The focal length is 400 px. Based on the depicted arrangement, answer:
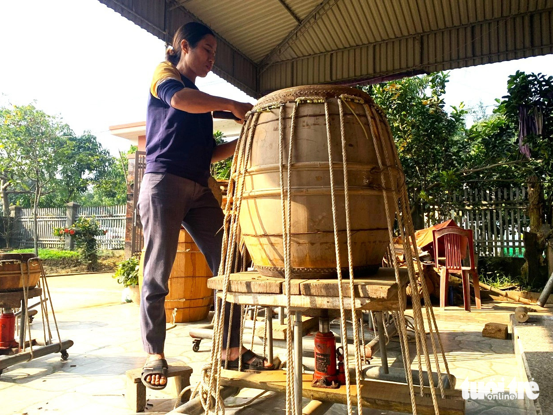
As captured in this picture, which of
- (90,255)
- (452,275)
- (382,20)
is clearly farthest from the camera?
(90,255)

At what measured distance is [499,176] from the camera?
760 centimetres

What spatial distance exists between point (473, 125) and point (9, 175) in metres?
16.3

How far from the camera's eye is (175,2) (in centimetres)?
403

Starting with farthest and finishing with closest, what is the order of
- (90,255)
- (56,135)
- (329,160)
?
(56,135) → (90,255) → (329,160)

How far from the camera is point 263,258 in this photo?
1560mm

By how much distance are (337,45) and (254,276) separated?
455 centimetres

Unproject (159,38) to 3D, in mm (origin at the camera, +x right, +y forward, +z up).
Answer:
(-1147, 3947, 1655)

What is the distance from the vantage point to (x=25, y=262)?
2757 millimetres

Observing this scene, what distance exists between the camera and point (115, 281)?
9.07m

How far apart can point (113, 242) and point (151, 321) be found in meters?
14.7

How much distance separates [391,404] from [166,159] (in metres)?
1.43

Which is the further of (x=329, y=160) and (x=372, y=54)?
(x=372, y=54)

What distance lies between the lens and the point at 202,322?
4.36 m

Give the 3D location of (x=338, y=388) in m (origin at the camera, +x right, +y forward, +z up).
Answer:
(0.23, 1.49, -0.67)

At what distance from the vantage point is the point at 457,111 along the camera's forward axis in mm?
8228

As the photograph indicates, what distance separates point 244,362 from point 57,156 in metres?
17.1

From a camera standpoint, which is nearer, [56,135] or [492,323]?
[492,323]

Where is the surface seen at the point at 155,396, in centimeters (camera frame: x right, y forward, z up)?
(-65, 216, -101)

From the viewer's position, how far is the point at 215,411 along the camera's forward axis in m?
1.43

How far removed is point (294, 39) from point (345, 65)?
753 mm

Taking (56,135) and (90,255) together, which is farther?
(56,135)

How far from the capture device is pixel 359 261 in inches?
57.8
